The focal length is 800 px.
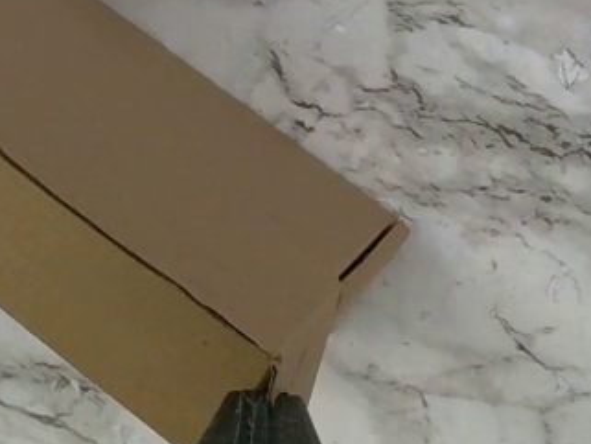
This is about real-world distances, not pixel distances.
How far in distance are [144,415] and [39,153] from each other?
0.064 meters

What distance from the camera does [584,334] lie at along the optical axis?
0.835 feet

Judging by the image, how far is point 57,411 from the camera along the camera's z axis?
0.315 metres

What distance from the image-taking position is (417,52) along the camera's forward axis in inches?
10.00

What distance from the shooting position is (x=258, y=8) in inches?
10.44

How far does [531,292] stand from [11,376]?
0.204 m

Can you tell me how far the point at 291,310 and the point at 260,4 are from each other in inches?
5.27

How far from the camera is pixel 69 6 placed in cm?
25.0

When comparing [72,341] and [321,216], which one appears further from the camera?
[321,216]

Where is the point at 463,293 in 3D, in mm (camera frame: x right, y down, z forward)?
(55, 24, 263)

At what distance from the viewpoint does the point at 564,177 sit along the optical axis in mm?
248

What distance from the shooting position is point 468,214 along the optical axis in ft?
0.846

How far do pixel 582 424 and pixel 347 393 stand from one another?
8.0cm

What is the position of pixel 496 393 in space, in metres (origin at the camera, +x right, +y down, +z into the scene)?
(0.068, 0.058, 0.265)

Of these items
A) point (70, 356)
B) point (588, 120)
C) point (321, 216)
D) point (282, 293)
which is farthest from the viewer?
point (588, 120)

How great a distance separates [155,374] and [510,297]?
129 millimetres

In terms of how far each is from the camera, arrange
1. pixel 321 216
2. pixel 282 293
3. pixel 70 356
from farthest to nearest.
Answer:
pixel 321 216
pixel 70 356
pixel 282 293

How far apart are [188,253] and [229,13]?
127 mm

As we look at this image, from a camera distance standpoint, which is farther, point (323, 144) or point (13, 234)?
point (323, 144)

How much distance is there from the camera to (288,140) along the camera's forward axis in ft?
0.865

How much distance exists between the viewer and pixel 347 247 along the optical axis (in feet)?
0.716

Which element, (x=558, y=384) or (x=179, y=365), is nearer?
(x=179, y=365)

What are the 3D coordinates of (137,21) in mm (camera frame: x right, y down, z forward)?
(-53, -67, 277)
